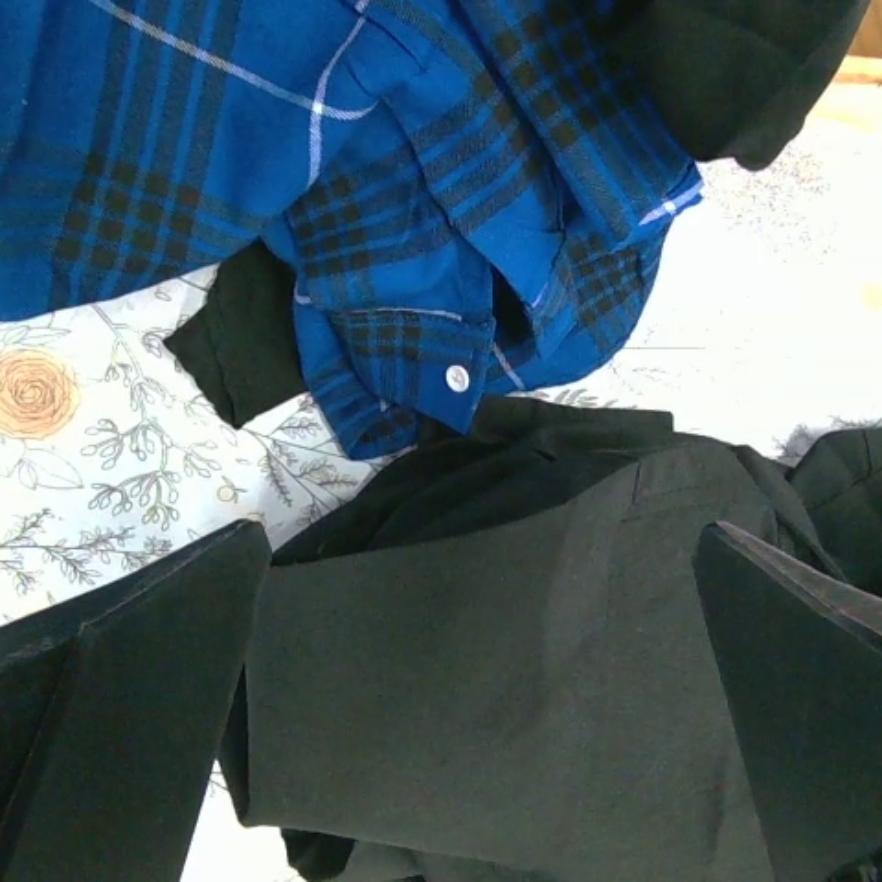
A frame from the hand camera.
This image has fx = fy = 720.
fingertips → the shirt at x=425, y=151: 14.5 centimetres
